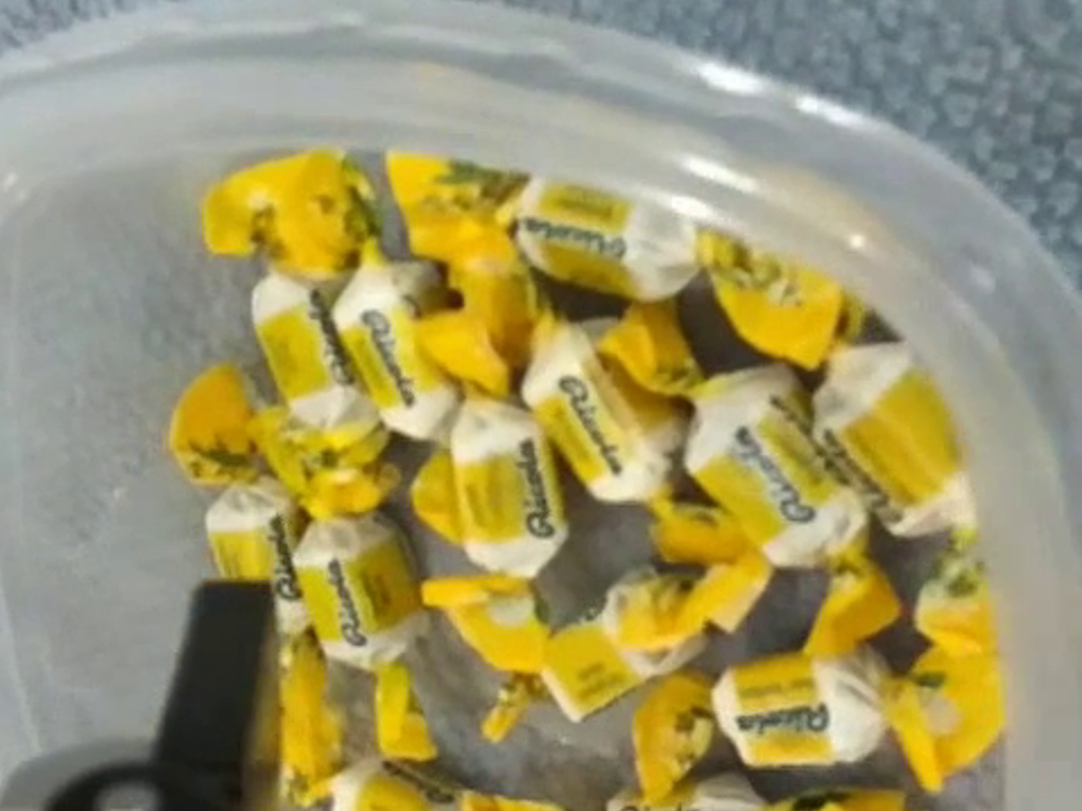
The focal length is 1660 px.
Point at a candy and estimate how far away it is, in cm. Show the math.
Pixel: (754, 463)
Edges: (717, 380), (816, 563)
Size in pixels = sqrt((816 - 717)^2 + (563 - 380)^2) = 208 px
Physical size: about 2.6 cm
Depth = focal length * physical size / size in pixels = 1660 * 2.6 / 208 = 20.8 cm
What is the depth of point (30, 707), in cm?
31.6
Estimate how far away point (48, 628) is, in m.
0.307
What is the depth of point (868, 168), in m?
0.190
